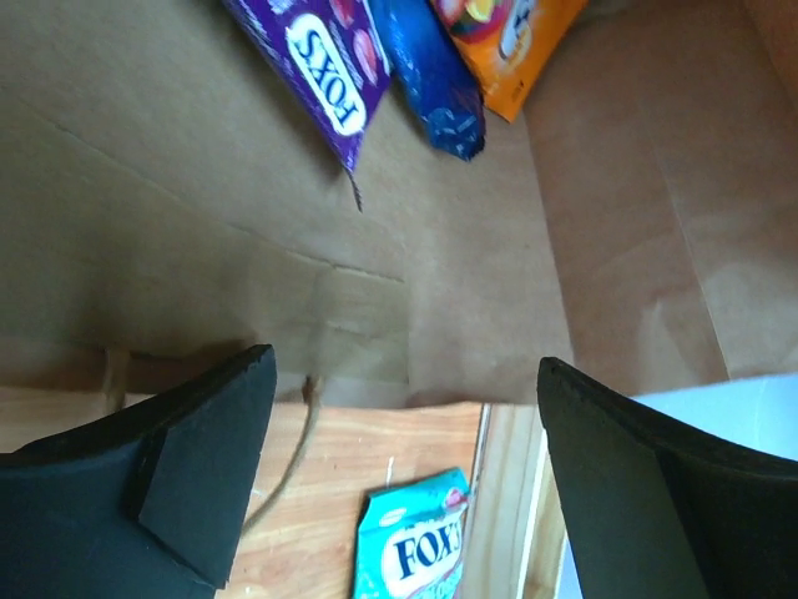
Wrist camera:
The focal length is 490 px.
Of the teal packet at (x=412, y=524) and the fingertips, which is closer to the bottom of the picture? The teal packet at (x=412, y=524).
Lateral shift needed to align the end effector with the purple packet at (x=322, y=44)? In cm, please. 2.8 cm to the left.
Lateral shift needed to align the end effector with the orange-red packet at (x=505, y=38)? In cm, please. 4.3 cm to the right.
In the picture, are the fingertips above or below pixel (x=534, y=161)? Below.
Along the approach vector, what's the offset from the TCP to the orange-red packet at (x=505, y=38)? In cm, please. ~15.5 cm.
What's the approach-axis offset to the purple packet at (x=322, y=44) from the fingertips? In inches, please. ~3.1 in.
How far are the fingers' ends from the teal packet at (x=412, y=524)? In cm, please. ~18.2 cm.
